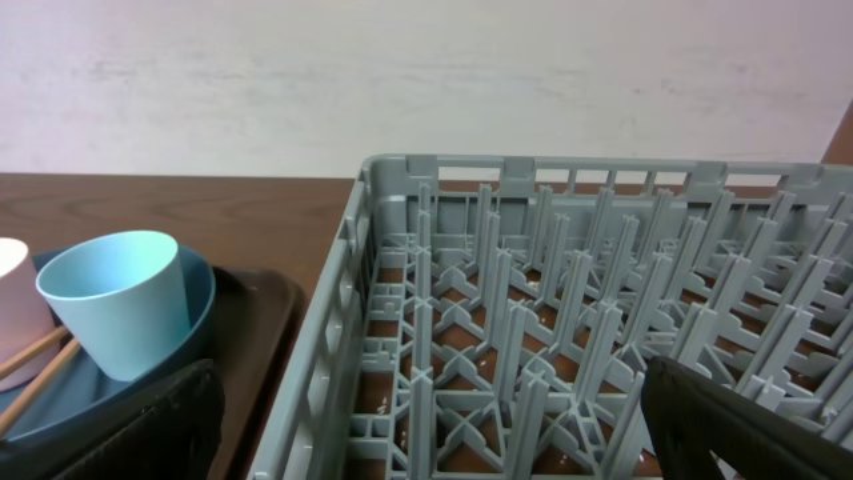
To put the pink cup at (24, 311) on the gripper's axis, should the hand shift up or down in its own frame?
down
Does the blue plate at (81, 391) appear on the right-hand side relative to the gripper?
no
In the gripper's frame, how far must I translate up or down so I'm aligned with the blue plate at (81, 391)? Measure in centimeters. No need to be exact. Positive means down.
+14
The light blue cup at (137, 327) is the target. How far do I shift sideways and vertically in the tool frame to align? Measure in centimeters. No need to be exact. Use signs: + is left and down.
[+18, +9]
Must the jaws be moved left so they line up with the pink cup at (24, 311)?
yes
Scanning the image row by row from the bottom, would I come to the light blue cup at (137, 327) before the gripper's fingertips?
no
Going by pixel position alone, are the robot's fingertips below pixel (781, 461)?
no
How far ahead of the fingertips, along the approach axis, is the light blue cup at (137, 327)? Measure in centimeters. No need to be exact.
15
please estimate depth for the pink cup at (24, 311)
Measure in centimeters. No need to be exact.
27
